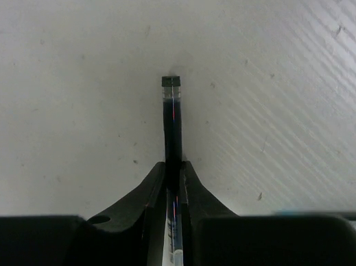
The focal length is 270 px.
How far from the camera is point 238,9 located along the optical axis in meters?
0.12

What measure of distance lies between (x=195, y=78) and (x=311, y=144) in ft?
0.22

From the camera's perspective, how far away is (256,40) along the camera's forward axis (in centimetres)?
12.5

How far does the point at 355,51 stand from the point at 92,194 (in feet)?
0.53

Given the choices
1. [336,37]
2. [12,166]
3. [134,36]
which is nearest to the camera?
[336,37]

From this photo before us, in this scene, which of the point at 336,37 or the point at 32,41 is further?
the point at 32,41

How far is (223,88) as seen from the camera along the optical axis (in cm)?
13.5

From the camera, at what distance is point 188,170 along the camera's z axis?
0.13 m

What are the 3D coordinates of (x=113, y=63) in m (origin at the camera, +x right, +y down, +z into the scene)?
(-0.035, -0.037, 0.146)

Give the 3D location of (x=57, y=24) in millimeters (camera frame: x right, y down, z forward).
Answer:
(-65, -59, 148)

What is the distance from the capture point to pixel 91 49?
147mm

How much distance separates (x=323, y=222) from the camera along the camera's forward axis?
0.03 metres

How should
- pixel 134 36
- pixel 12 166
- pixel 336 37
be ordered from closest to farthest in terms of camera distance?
pixel 336 37
pixel 134 36
pixel 12 166

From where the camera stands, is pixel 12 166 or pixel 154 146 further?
pixel 12 166

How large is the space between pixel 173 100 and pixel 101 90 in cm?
4.3

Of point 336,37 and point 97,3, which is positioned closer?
point 336,37

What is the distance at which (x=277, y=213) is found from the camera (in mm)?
146

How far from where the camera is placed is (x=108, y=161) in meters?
0.16

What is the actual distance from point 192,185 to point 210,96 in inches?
2.05

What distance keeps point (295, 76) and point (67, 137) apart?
5.22 inches

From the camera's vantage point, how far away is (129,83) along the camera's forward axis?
0.15 meters

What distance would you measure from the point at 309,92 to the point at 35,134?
159 mm

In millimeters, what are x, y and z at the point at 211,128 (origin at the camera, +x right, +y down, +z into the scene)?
(17, -2, 142)
